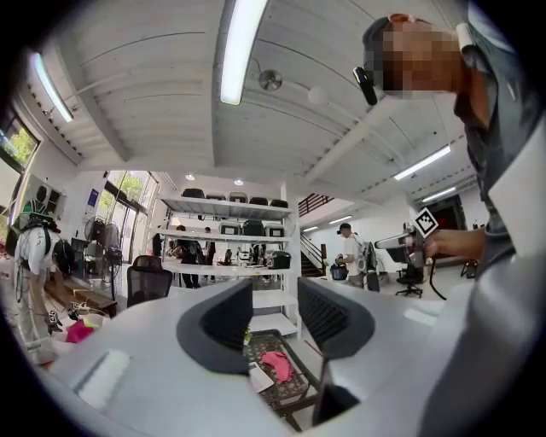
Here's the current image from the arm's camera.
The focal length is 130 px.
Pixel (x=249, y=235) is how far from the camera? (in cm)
~173.7 cm.

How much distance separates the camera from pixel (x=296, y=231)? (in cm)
~184.4 cm.

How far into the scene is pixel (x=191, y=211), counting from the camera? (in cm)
~185.5 cm.

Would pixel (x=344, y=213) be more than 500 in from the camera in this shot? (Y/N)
N.

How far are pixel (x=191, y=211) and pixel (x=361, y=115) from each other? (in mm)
~2903 mm.

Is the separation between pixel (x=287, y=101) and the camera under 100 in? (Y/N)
Y.

